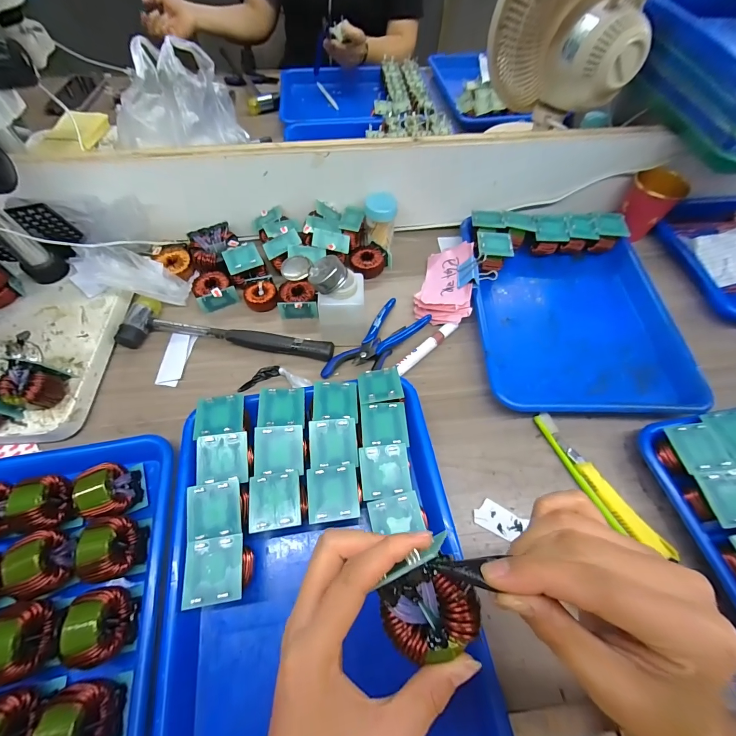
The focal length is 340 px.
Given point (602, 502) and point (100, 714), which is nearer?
point (100, 714)

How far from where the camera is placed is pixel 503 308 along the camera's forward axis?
47.2cm

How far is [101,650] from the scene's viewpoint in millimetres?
249

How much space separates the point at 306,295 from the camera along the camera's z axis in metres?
0.445

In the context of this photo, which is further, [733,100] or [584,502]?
[733,100]

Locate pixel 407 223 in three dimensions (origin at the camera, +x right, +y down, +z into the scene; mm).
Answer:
(64, -231, 540)

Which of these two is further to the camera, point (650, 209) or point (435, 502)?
point (650, 209)

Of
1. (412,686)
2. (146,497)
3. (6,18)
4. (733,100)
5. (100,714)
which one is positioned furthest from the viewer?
(6,18)

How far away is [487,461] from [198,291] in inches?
16.57

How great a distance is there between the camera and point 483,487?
13.75 inches

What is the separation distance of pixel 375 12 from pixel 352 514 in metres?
1.188

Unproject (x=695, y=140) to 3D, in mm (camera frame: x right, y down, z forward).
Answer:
(436, -303, 450)

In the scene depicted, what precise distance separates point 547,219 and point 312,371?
1.360 ft

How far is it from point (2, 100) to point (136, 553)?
0.577 metres

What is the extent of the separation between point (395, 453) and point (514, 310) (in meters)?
0.290

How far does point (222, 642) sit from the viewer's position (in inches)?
11.31

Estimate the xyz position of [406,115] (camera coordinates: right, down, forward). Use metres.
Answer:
(0.077, -0.509, 0.680)

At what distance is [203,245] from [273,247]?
0.108 m

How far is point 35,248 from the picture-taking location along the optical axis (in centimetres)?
42.9

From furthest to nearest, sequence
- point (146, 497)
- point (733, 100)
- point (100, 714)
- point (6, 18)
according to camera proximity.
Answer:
1. point (6, 18)
2. point (733, 100)
3. point (146, 497)
4. point (100, 714)

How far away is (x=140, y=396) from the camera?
39.6 cm

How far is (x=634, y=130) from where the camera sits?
484 mm

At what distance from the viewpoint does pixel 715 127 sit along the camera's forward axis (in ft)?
1.373
